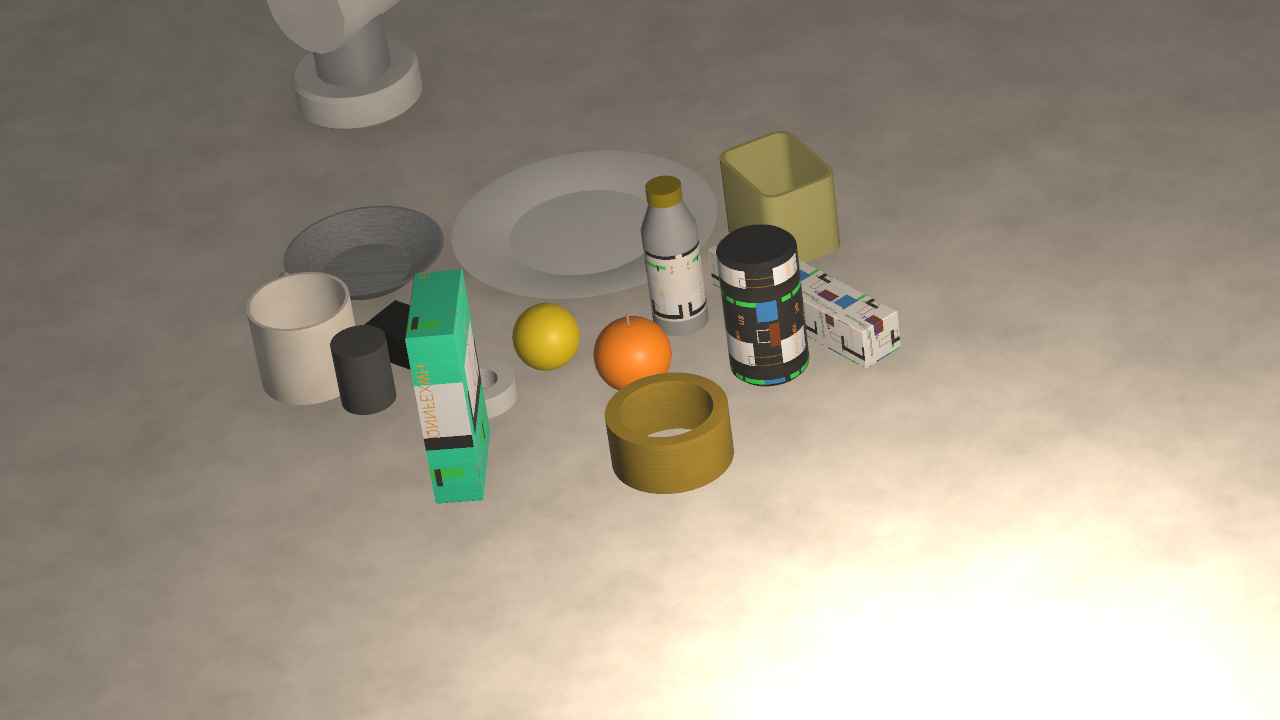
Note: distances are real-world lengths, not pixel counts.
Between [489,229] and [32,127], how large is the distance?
0.53m

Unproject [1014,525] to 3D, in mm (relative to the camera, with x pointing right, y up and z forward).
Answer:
(290, -128, 2852)

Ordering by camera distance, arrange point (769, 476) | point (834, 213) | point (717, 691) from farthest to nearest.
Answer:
point (834, 213) > point (769, 476) > point (717, 691)

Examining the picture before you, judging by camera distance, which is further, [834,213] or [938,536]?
[834,213]

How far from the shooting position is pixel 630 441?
9.576 ft

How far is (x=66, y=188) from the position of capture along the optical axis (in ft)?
11.25

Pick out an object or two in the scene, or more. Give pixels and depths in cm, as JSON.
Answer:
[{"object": "bin", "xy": [782, 191], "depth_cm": 325.3}, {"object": "bottle", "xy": [673, 259], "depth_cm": 307.1}]

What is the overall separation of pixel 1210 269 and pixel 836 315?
326 mm

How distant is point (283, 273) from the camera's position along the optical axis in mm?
3143

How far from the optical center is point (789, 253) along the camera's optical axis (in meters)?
2.98

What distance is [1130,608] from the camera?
275.4 cm

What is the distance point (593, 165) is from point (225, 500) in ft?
1.74

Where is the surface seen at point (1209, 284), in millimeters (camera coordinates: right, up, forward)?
(477, 63, 3087)

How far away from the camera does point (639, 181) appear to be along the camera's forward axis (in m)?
3.31

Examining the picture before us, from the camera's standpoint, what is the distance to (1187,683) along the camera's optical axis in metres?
2.68

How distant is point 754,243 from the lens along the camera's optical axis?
9.829 ft

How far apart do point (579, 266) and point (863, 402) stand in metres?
0.33

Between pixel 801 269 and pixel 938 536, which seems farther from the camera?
pixel 801 269
